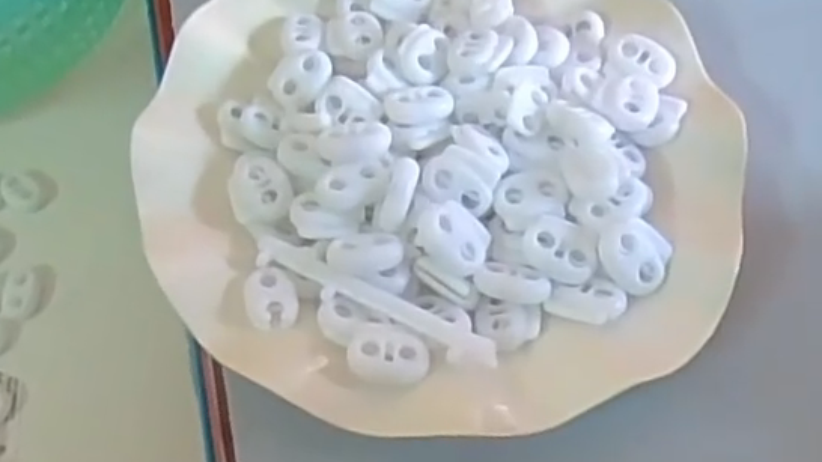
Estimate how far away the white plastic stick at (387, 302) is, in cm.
23.7
